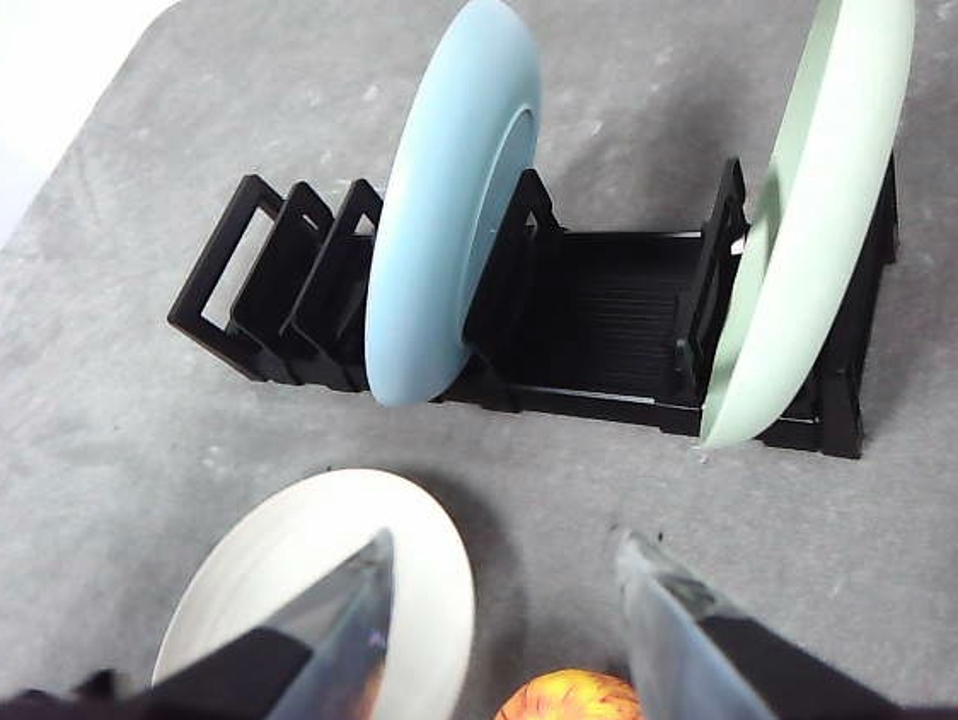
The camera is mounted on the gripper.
How far left/right, up/down and in/out from the fingertips is the blue plate at (471, 128)? Round it.
That's 1 centimeter to the left, 7 centimeters up and 20 centimeters forward.
Tell me the along-axis distance from the gripper's tips to the apple. Round it.
The apple: 11 centimeters.
Does the apple appear on the left or right relative to the tool tip?
That's right.
in gripper frame, up/down to the apple? Round it.
14 centimeters down.
